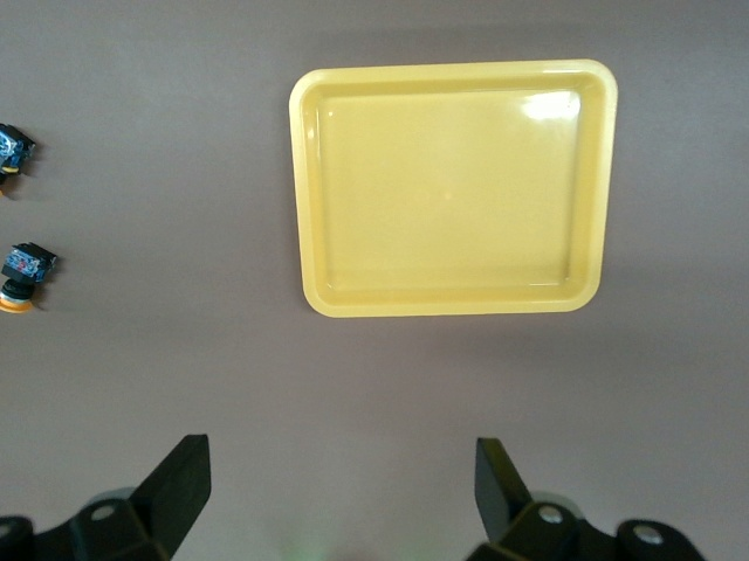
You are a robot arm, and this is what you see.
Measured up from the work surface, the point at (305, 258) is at 2.2 centimeters.
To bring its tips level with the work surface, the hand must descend 37.5 centimeters.
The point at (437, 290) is 0.0 centimeters above the work surface.
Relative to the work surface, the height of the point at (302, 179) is 2.6 centimeters.
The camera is 51.7 centimeters above the work surface.
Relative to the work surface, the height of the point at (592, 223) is 1.9 centimeters.
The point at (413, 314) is 2.1 centimeters above the work surface.
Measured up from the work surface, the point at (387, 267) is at 0.0 centimeters.
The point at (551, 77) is 1.6 centimeters above the work surface.
